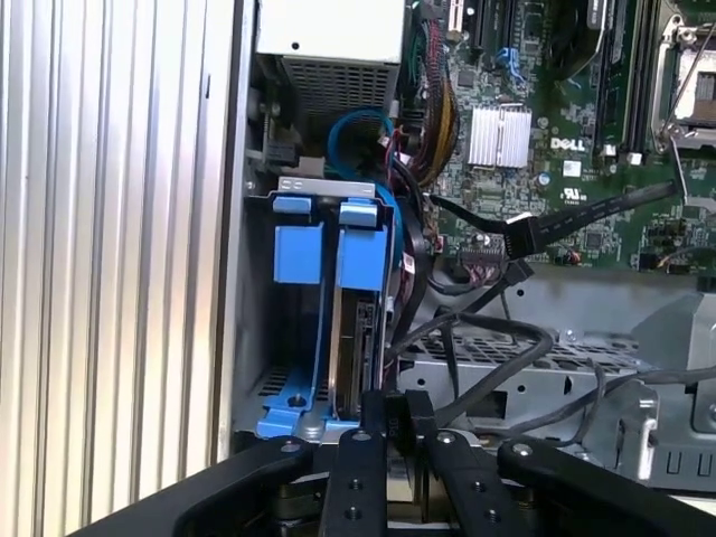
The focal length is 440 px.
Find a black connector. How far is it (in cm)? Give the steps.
Pixel: (523, 232)
Edges: (504, 242), (542, 231)
Apparent size = √((542 − 504)² + (242 − 231)²) = 40 px
Actual size ≈ 1.4 cm
Depth = focal length × actual size / apparent size = 440 × 1.4 / 40 = 15.4 cm
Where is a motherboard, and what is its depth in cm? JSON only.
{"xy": [593, 151], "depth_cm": 33.2}
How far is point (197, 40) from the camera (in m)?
0.35
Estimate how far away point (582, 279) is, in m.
0.35
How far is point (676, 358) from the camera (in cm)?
27.3
